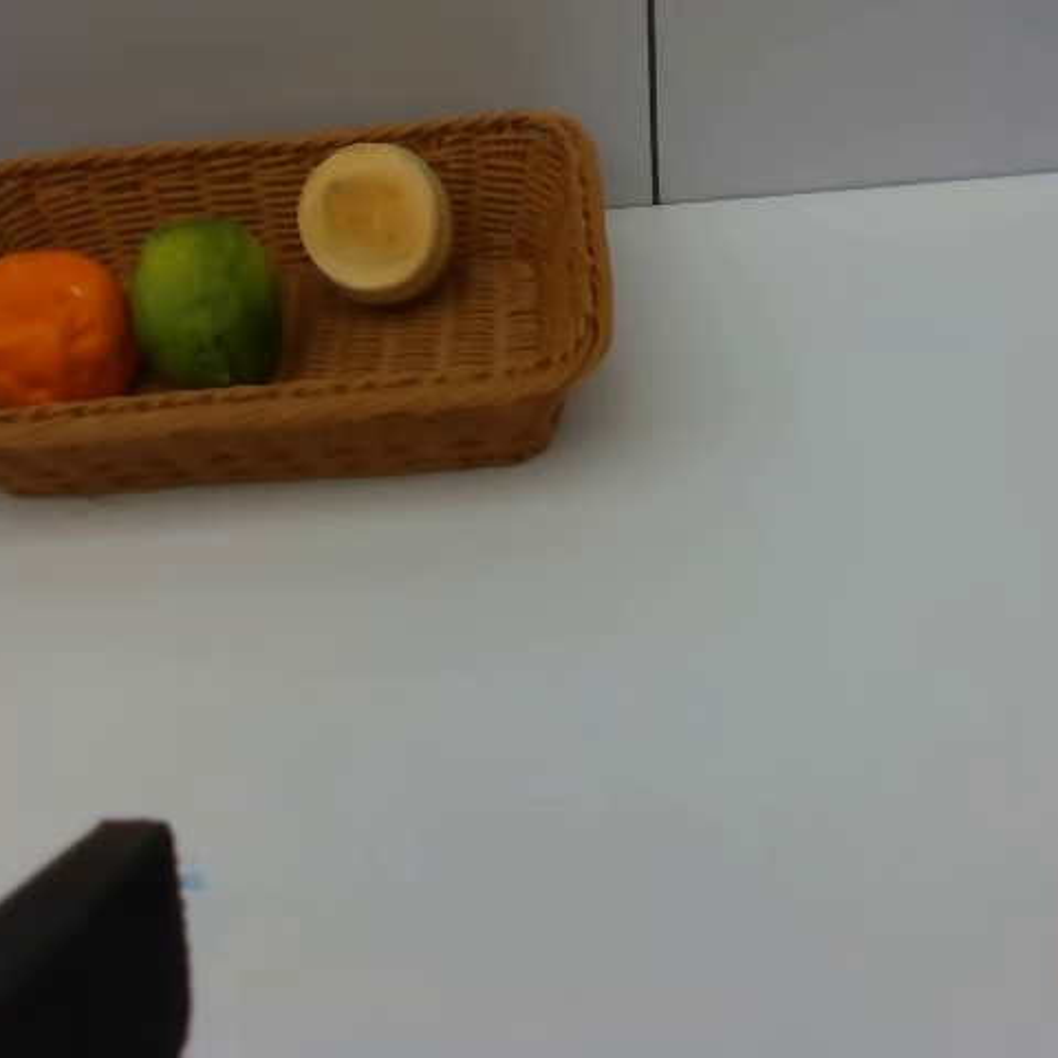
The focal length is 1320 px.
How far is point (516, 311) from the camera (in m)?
0.605
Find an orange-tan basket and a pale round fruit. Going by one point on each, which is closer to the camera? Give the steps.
Orange-tan basket: pixel (430, 406), depth ~ 48.4 cm
Pale round fruit: pixel (378, 217), depth ~ 57.0 cm
Depths: 48.4 < 57.0
Closer to the camera: orange-tan basket
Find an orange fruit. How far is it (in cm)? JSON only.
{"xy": [42, 329], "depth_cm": 51.9}
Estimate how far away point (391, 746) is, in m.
0.457
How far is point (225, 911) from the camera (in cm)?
41.8
